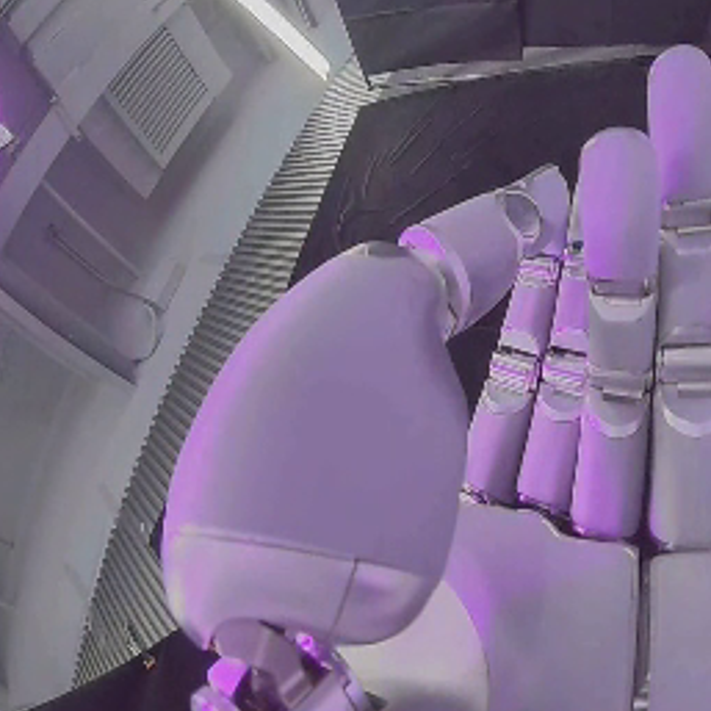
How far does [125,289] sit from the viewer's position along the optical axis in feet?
5.152

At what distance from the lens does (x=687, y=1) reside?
1.797 feet

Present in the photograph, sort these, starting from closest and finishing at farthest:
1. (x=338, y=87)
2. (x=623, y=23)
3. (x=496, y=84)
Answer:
(x=623, y=23) < (x=496, y=84) < (x=338, y=87)

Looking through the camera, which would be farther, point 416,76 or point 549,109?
point 416,76

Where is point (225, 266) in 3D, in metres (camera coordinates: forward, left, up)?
(1.352, 0.484, 0.247)

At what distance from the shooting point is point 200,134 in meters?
1.749

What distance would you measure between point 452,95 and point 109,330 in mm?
1560

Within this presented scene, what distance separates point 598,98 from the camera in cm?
77.7

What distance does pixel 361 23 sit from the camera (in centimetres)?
112.4

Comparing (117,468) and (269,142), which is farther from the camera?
(269,142)

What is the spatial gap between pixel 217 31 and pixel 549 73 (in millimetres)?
1732

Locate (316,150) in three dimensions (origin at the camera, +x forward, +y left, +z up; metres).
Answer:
(1.365, 0.167, 0.620)

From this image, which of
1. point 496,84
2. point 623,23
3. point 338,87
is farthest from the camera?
point 338,87

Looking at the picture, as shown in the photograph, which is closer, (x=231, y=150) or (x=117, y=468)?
(x=117, y=468)

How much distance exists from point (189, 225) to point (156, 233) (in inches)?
7.24

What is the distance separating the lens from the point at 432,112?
43.52 inches

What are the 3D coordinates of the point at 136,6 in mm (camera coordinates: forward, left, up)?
(1232, 1023, 1124)

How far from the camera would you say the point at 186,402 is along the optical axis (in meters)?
1.161

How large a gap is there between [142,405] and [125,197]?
796mm

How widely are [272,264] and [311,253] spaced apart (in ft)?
0.527

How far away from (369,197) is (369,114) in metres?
0.394

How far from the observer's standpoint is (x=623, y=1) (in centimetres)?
66.2

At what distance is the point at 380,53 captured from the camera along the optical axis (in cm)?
120.5
